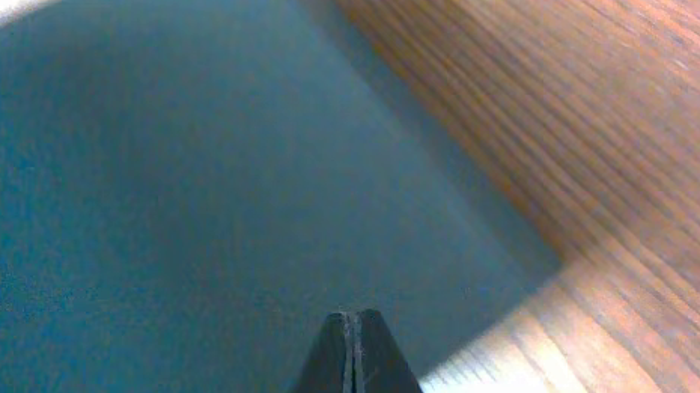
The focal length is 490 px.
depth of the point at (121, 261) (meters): 0.161
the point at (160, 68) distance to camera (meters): 0.191
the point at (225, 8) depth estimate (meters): 0.205
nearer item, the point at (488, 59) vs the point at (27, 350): point at (27, 350)
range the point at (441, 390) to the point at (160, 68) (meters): 0.203
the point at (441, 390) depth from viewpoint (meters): 0.254
